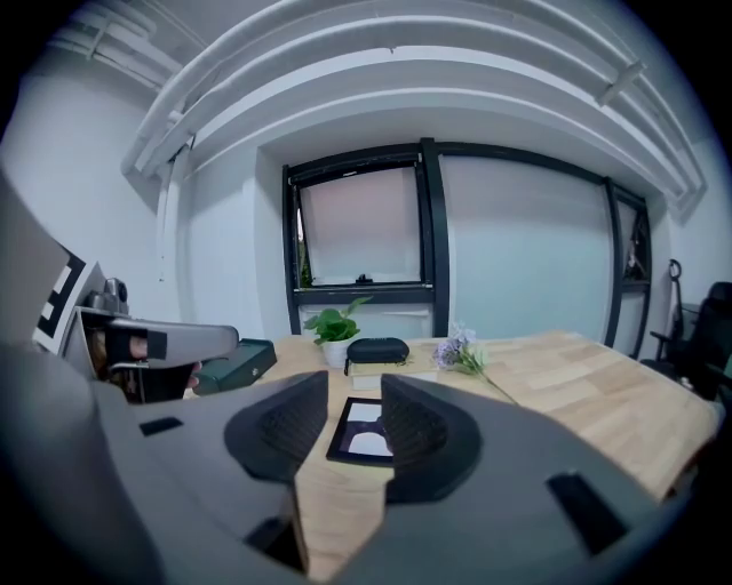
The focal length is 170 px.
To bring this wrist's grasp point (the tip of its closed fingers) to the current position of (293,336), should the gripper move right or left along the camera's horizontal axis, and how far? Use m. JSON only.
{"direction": "left", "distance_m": 0.302}

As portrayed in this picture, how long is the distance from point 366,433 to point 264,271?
88.2 centimetres

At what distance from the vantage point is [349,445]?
0.786ft

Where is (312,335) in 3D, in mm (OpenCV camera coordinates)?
(-316, 308, 1174)

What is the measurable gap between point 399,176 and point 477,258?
2.288 ft

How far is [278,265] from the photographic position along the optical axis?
0.987 meters

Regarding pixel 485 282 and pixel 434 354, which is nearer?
pixel 434 354

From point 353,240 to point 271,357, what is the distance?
0.867m

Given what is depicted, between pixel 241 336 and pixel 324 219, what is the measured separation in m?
0.910

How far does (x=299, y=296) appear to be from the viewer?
1091 mm

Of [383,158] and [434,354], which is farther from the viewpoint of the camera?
[383,158]

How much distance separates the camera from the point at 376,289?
1.003m

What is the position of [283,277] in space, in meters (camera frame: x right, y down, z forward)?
(-0.469, -0.092, 1.033)

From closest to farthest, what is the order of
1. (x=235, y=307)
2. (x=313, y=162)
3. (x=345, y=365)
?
(x=345, y=365), (x=235, y=307), (x=313, y=162)

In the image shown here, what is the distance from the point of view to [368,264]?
115.1 cm

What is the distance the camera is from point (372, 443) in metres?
0.240

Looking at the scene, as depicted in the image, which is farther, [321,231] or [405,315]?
[321,231]

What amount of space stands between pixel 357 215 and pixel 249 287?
78.1 cm

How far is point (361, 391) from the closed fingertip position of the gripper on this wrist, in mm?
349

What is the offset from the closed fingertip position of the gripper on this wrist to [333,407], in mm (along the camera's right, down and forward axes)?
(-48, 208, 238)

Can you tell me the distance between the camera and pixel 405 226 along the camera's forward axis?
103.5 cm

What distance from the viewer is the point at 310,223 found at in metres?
1.152

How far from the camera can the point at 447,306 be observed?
2.848 ft

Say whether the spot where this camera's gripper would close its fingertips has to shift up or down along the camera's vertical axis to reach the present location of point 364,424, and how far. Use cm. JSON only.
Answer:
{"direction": "down", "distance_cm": 20.5}

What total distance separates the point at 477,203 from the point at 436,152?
390 mm

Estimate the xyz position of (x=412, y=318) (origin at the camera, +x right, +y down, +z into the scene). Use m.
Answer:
(0.329, 0.160, 1.006)

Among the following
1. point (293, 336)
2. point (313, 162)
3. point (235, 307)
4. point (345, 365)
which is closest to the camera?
point (345, 365)
